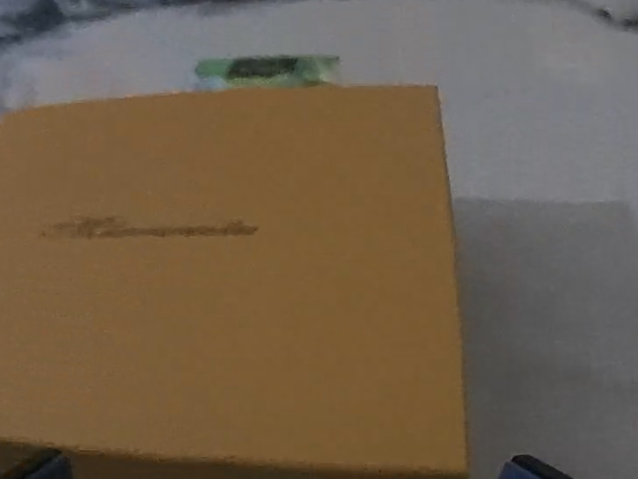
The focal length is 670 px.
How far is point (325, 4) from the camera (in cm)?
77.8
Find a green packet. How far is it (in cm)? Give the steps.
Pixel: (247, 69)
Edges: (195, 74), (338, 69)
Size in pixels = √((338 − 195)² + (74 − 69)²) = 143 px
Physical size ≈ 12.6 cm
Depth = focal length × physical size ÷ size in pixels = 670 × 12.6 ÷ 143 = 59.0 cm
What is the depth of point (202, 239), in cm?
31.4
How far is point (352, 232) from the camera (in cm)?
30.6
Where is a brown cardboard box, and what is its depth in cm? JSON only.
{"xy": [203, 295], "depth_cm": 28.9}
